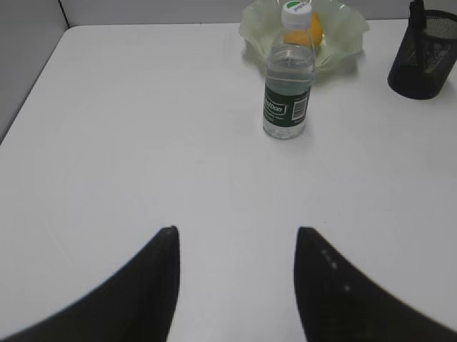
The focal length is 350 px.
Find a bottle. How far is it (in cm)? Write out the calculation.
Location: (290, 62)
Endpoints: (267, 68), (314, 71)
Size in the image = √((314 - 267)² + (71 - 68)²) = 47 px
Physical size ≈ 5.6 cm
Distance = focal length × physical size / size in the image = 350 × 5.6 / 47 = 41.7 cm
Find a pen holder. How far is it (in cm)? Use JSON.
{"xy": [425, 57], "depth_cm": 48.9}
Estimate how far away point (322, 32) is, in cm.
61.2
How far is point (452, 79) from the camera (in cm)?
56.6
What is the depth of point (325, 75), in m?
0.576
